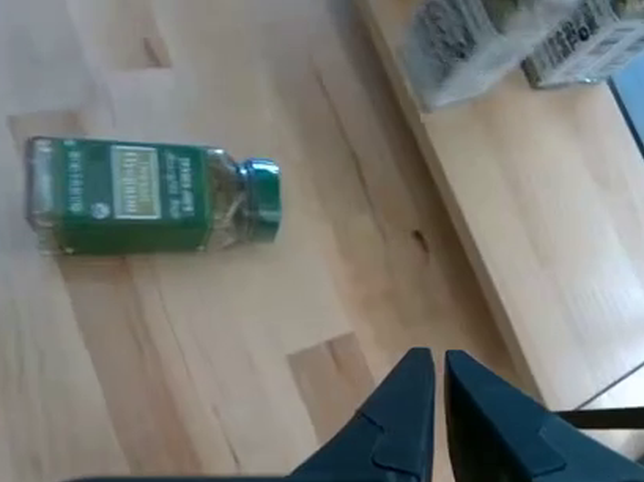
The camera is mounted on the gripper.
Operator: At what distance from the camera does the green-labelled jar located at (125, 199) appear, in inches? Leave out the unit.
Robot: 8.7
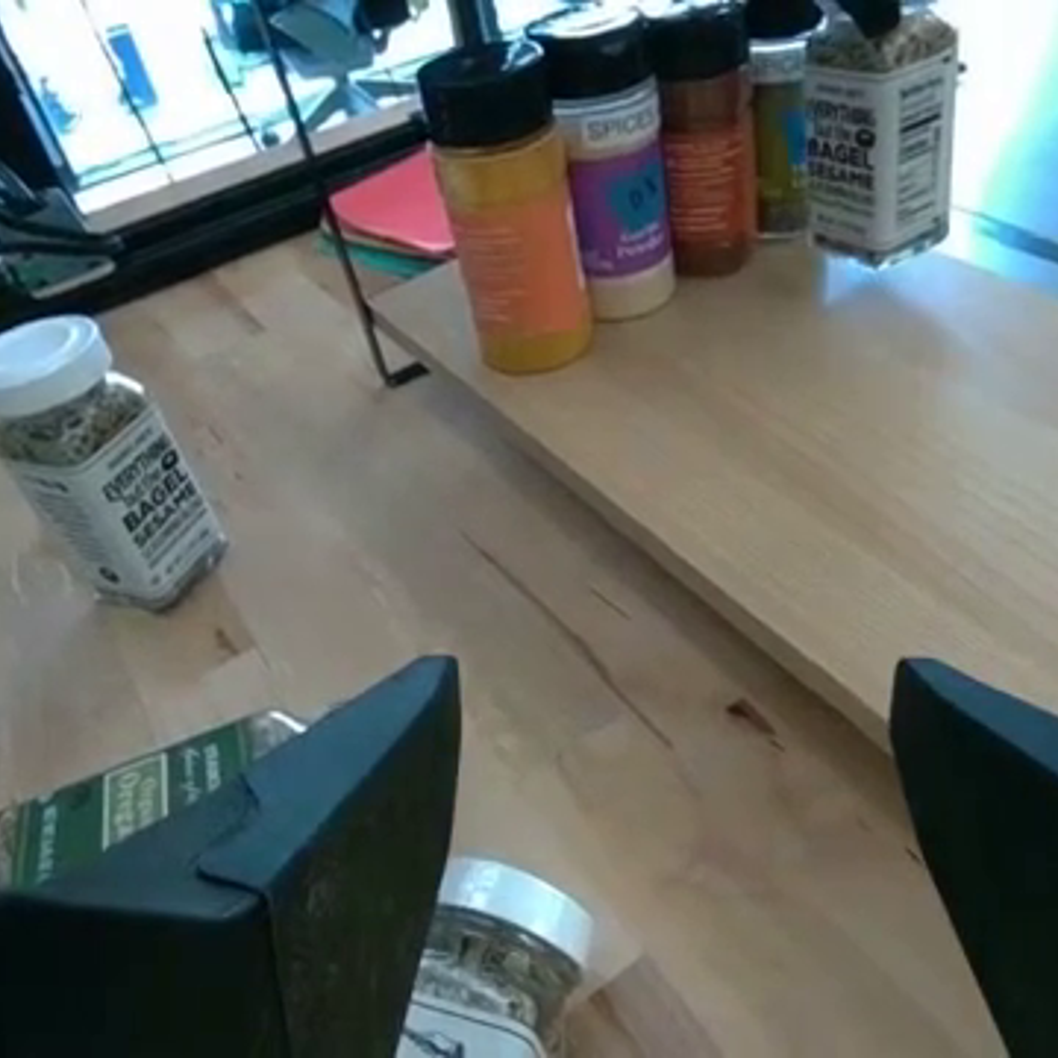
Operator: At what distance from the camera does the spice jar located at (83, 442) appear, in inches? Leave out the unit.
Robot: 12.6
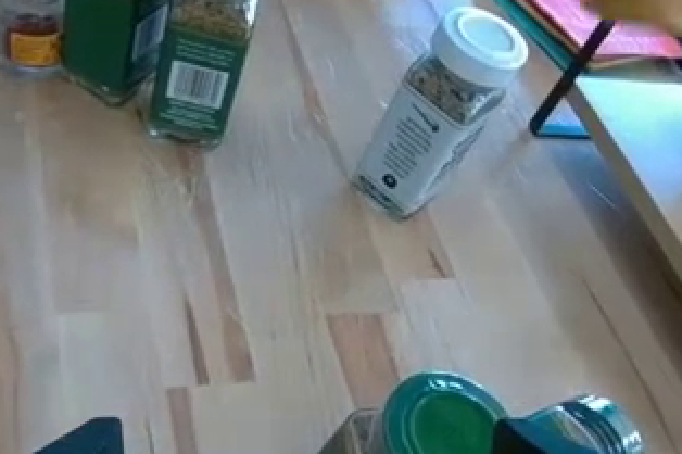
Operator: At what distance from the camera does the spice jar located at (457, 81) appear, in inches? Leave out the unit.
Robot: 13.3
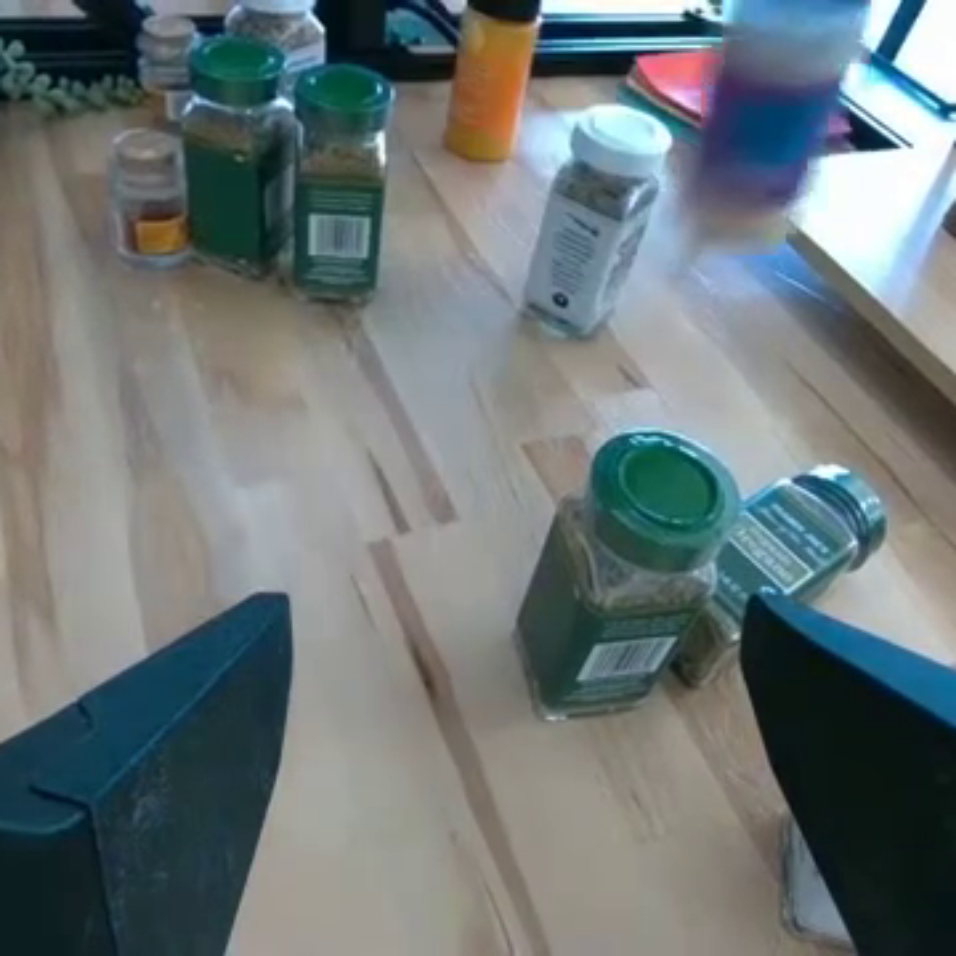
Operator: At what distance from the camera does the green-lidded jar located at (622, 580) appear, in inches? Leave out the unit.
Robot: 9.9
